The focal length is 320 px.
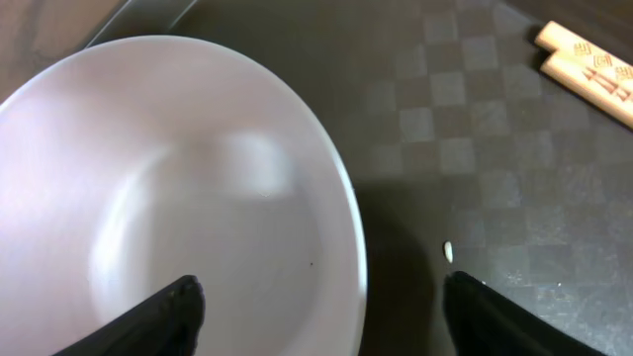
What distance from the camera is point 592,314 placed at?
0.318 ft

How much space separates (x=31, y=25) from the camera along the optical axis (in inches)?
6.46

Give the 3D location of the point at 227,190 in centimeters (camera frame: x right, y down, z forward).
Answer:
(-3.5, 0.5, 12.5)

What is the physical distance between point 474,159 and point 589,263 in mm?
47

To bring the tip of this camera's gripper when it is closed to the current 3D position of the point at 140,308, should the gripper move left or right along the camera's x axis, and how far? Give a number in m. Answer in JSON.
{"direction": "left", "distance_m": 0.039}

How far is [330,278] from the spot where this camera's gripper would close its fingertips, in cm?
1.5

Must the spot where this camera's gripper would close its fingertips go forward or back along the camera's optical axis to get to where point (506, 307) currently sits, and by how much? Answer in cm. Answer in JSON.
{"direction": "back", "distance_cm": 2.3}

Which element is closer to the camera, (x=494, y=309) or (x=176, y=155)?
(x=494, y=309)

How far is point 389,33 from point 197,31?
0.084 m

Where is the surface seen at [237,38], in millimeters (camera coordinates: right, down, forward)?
(-35, -60, 137)

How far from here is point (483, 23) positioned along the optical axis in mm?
117

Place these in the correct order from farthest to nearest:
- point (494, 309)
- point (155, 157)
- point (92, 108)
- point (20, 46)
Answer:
point (20, 46)
point (155, 157)
point (92, 108)
point (494, 309)

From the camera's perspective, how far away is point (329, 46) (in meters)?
0.128

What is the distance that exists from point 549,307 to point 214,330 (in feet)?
0.370

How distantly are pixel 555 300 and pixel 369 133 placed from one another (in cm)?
8.0

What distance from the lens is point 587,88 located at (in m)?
0.104

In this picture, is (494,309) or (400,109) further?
(400,109)

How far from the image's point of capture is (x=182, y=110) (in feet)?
0.387

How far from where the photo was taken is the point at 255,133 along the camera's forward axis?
12.0 cm

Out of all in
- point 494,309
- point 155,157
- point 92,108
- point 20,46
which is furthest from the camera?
point 20,46

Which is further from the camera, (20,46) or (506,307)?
(20,46)

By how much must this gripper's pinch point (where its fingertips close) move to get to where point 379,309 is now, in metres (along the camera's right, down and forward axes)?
(0.021, 0.010, 0.013)

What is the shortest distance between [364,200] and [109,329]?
0.266ft

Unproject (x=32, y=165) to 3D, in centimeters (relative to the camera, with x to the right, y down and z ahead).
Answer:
(-9.3, -0.4, 10.4)

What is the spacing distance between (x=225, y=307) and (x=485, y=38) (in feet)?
0.450

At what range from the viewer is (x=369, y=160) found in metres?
0.117

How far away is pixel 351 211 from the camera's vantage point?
71mm
